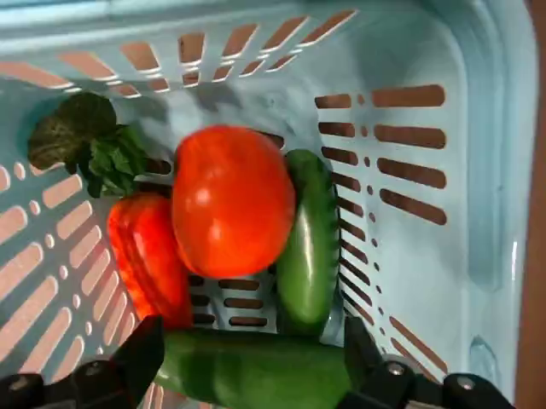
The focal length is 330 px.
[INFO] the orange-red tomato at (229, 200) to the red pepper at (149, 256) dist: 68 mm.
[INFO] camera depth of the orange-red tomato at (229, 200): 166 mm.
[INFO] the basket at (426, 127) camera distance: 134 mm.
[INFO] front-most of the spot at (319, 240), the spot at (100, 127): The spot at (100, 127).
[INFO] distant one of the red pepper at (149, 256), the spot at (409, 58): The red pepper at (149, 256).
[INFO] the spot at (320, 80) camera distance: 199 mm.
